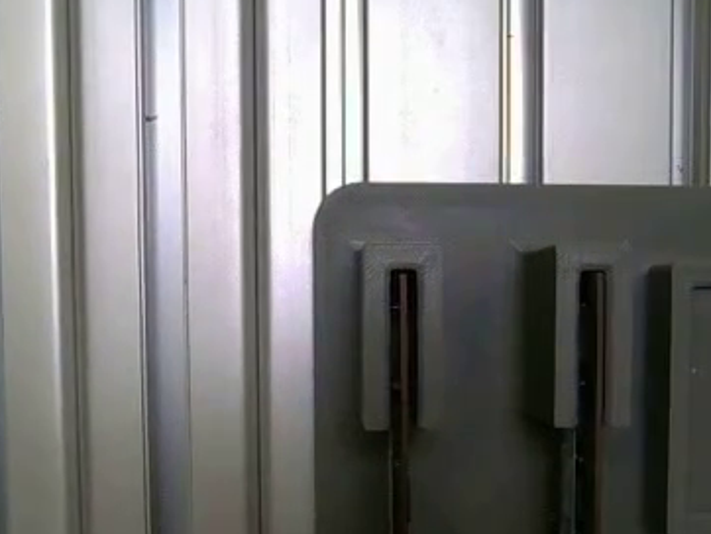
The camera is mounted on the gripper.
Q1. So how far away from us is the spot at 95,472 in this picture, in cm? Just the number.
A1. 16.7

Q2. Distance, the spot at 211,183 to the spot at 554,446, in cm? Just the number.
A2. 9.4

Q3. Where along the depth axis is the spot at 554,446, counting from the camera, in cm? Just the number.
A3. 16.3

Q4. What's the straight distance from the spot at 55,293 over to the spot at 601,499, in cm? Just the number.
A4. 12.4

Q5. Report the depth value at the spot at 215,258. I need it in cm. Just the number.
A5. 17.1

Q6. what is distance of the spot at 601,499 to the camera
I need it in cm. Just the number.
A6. 15.6

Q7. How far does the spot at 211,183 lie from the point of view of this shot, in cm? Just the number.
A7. 17.2

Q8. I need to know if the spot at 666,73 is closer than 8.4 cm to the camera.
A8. no

